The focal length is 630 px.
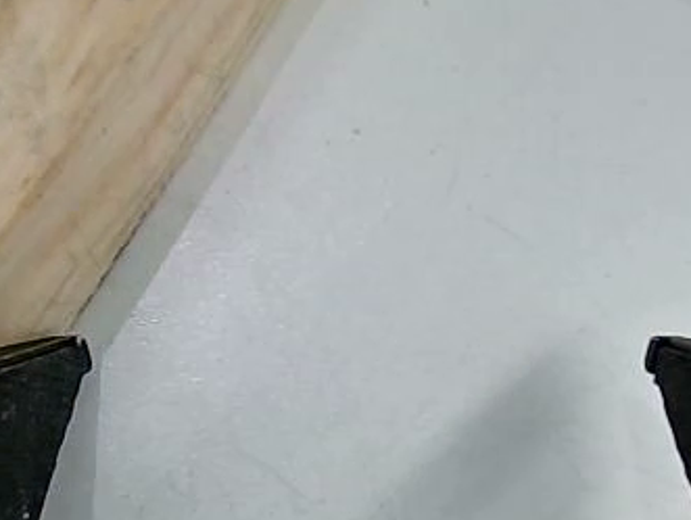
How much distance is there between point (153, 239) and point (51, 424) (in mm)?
37

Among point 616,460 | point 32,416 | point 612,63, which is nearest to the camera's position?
point 32,416

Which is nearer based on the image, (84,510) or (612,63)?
(84,510)

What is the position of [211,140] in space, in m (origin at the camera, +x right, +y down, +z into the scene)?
(-0.024, -0.021, 0.119)

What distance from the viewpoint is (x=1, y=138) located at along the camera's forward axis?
0.273 ft

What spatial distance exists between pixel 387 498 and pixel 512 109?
0.078 meters

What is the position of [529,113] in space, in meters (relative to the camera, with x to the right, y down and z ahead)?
(0.037, -0.029, 0.127)

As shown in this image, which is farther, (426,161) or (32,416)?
(426,161)

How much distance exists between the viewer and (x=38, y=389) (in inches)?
3.22

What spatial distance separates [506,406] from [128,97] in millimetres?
78

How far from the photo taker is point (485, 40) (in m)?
0.132

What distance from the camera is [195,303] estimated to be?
10.9 centimetres

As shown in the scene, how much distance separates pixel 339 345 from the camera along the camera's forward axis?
0.109 m

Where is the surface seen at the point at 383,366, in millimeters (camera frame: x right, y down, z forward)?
(7, 19, 109)

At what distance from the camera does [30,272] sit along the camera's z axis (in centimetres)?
9.4

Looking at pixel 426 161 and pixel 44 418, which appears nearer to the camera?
pixel 44 418

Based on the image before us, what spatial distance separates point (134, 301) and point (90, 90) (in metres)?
0.034

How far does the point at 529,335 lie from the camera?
0.112m

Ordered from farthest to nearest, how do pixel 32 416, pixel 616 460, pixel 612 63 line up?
pixel 612 63
pixel 616 460
pixel 32 416

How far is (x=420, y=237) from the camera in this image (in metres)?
0.117

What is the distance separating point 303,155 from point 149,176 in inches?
1.09

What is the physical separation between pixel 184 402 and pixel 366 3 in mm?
85

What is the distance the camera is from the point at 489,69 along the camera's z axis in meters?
0.130
